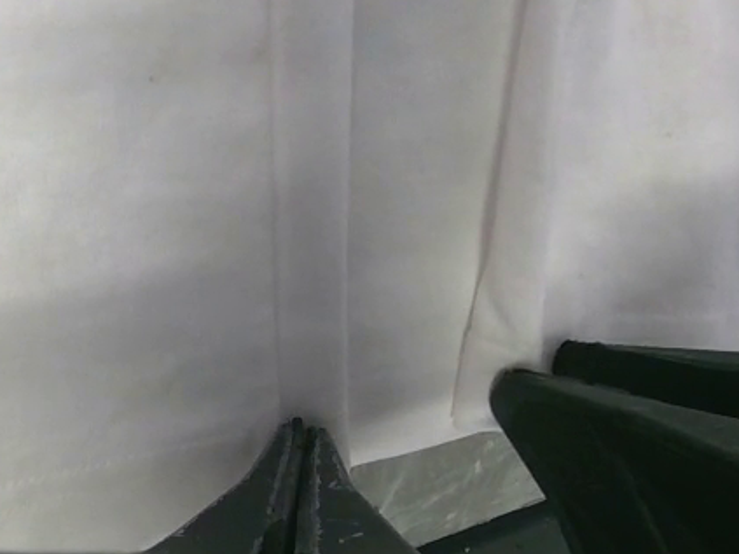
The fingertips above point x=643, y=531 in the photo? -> Yes.
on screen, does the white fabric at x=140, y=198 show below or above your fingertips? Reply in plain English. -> The white fabric at x=140, y=198 appears above the fingertips in the 2D image.
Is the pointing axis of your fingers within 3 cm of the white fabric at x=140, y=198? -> No
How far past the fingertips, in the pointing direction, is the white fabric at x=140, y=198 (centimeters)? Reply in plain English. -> The white fabric at x=140, y=198 lies ahead of the gripper tips, along the gripper axis, by 1.1 cm.
